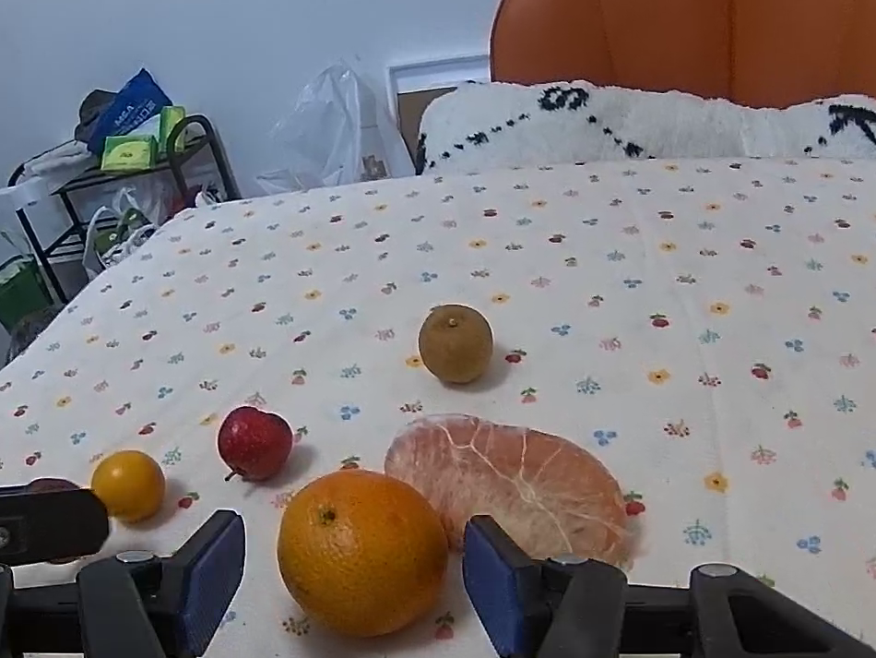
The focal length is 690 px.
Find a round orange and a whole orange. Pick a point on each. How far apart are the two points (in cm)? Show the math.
Round orange: at (129, 484), depth ~ 21.2 cm
Whole orange: at (360, 550), depth ~ 15.2 cm
Offset across the image ~ 7.4 cm
Depth offset = 21.2 - 15.2 = 6.0 cm
Distance = sqrt(offset across the image**2 + depth offset**2) = sqrt(7.4**2 + 6.0**2) = 9.5 cm
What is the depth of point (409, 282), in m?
0.30
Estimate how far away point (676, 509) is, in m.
0.17
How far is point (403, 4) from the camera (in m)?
1.41
